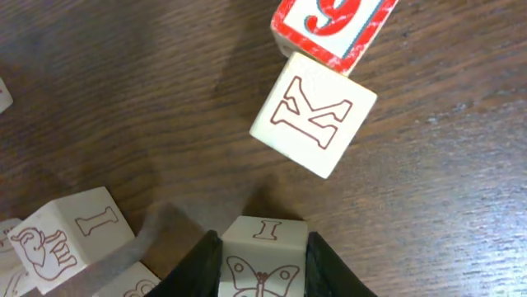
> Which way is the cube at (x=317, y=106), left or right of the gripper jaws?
right
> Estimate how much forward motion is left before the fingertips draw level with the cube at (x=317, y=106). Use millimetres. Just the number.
11
